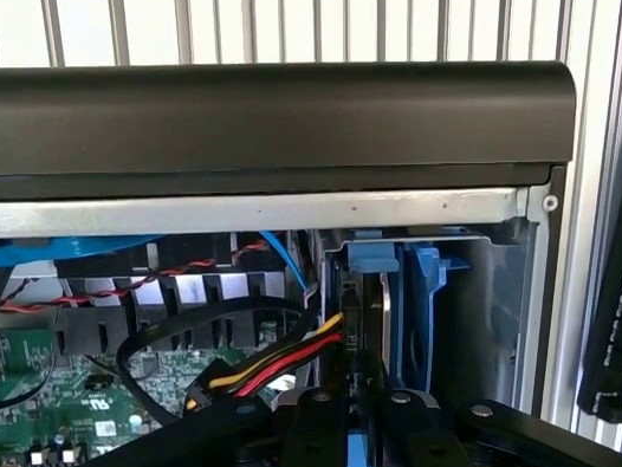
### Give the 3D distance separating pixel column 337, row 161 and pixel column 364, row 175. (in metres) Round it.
0.01 m.

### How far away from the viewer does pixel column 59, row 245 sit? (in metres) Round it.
0.15 m.

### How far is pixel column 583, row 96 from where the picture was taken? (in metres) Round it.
0.31 m.

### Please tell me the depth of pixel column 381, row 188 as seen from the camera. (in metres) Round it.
0.14 m.

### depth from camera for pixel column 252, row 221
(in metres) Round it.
0.14 m.

